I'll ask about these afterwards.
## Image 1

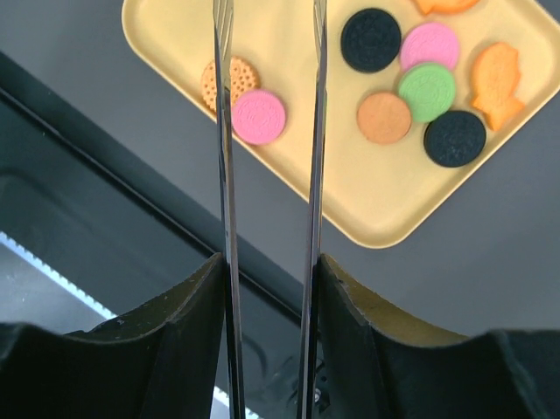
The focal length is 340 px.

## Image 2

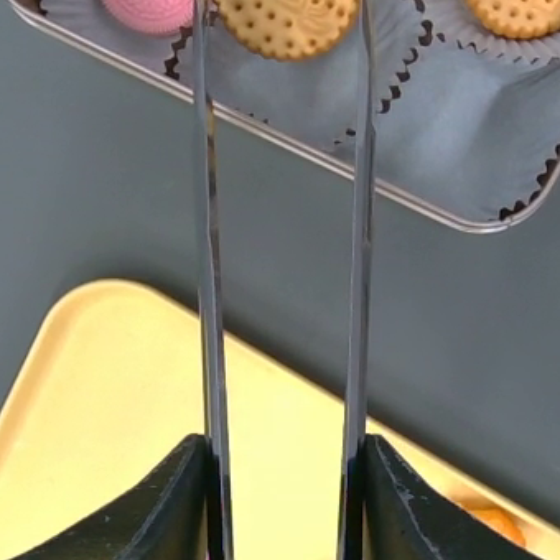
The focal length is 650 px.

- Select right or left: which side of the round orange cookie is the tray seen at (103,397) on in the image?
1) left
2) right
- 1)
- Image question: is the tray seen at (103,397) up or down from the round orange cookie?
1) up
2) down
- 2)
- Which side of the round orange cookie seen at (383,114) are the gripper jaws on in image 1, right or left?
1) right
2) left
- 2)
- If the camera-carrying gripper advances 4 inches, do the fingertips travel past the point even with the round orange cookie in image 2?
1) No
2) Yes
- 1)
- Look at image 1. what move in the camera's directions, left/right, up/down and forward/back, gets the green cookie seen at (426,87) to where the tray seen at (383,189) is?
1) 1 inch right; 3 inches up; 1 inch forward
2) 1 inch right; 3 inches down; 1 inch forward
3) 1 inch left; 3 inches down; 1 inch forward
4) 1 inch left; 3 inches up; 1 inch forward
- 3)
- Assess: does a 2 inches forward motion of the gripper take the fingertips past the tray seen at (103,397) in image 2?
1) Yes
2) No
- 2)
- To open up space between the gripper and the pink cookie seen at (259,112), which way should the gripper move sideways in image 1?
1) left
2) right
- 2)
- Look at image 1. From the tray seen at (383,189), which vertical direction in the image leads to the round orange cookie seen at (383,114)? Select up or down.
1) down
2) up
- 2)
